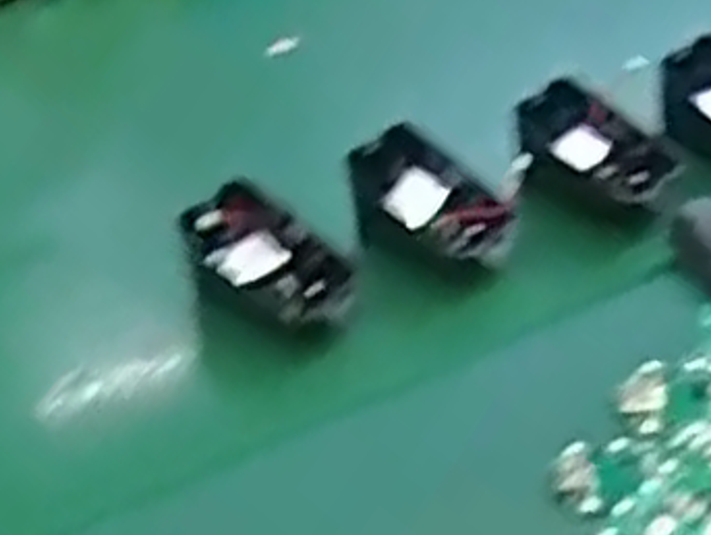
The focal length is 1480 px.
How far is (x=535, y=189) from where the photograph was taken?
0.65 m

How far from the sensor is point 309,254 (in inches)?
23.18

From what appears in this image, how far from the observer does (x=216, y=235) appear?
1.909 ft

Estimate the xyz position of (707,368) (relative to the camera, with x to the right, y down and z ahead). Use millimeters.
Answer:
(127, 36, 541)

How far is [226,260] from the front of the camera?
58.7 cm

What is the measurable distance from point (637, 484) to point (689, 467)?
19mm

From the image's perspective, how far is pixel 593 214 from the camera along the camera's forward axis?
2.112ft

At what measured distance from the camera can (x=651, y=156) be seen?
65.3 cm

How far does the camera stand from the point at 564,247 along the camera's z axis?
646mm

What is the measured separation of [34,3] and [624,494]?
48.0 cm

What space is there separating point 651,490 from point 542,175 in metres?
0.18

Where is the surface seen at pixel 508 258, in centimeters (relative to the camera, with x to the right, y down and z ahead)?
(6.6, -0.4, 64.5)

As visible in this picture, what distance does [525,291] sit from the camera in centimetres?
64.1

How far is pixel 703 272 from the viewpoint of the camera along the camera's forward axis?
23.46 inches

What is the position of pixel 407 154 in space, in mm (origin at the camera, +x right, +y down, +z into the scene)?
(22, -49, 634)
